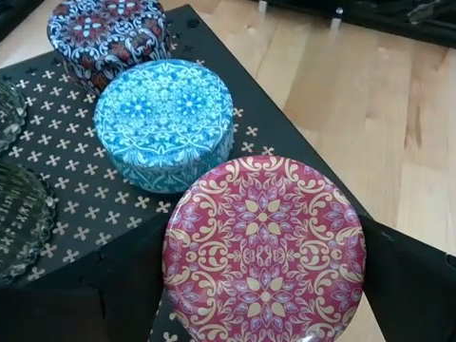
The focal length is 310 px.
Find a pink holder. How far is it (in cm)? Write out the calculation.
Pixel: (264, 249)
Opposite edges: (163, 248), (365, 248)
Size in the image = 365 - 163 = 202 px
Real size ≈ 6.0 cm
Depth = focal length * real size / size in the image = 310 * 6.0 / 202 = 9.2 cm
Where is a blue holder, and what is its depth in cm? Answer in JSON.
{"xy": [164, 122], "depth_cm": 13.5}
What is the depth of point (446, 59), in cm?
40.8
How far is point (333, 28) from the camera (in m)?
0.431
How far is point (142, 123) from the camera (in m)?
0.134
